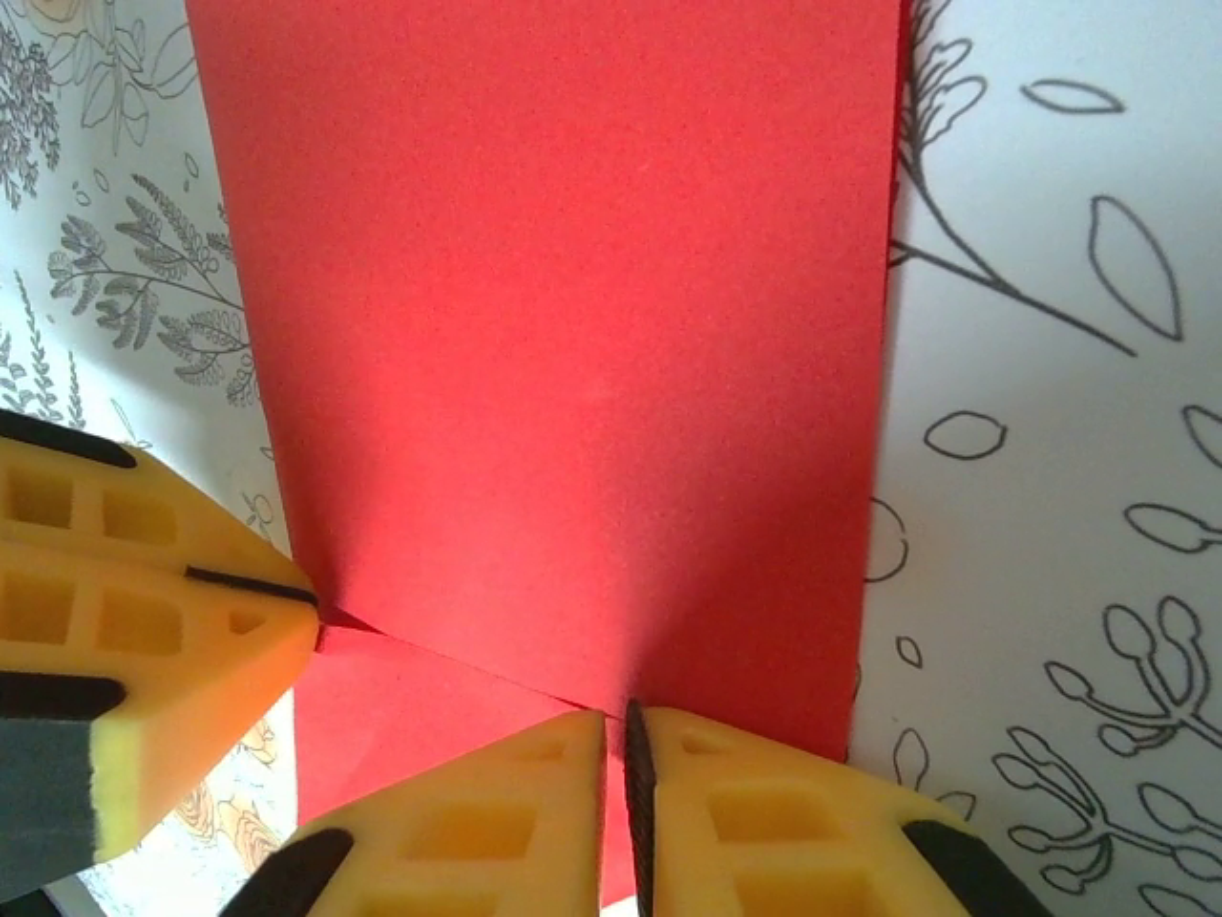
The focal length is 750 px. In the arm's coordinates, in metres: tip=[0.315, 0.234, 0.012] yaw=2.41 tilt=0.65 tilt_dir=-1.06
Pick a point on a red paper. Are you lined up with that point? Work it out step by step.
Red paper: at (562, 243)
Spot straight below the gripper: (632, 736)
Error right in the image ≈ -0.007 m
Error up in the image ≈ 0.061 m
Image right, in the arm's axes = (cos(yaw), sin(yaw)) = (cos(2.41), sin(2.41)) = (-0.744, 0.668)
Image up, in the arm's axes = (-sin(yaw), cos(yaw)) = (-0.668, -0.744)
Move = error right · image right + error up · image up = -0.007 · (-0.744, 0.668) + 0.061 · (-0.668, -0.744) = (-0.036, -0.050) m
New position = tip + move = (0.315, 0.234) + (-0.036, -0.050) = (0.279, 0.184) m
Length of the move = √((-0.036)² + (-0.050)²) = 0.062 m
Lined up (within 0.02 m)? 0.062 ≥ 0.02, so no
